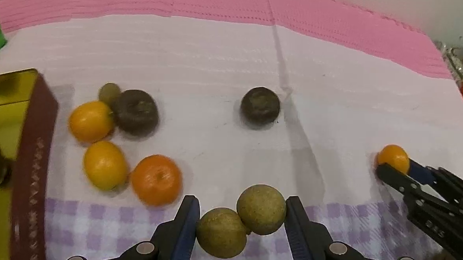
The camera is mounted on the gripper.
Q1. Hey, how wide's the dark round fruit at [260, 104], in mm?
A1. The dark round fruit at [260, 104] is approximately 37 mm in width.

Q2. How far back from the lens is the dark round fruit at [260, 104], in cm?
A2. The dark round fruit at [260, 104] is at a depth of 21.9 cm.

